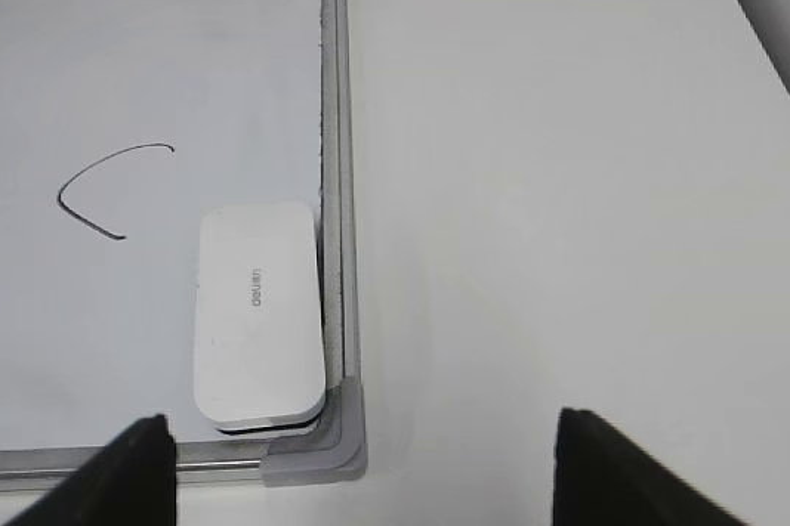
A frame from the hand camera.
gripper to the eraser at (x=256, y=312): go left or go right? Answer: Left
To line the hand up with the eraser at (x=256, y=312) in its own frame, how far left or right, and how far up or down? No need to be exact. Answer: 5 centimetres left, then 8 centimetres down
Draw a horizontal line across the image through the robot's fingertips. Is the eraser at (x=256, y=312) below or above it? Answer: Above
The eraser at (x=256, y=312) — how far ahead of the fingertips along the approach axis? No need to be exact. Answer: 23 centimetres
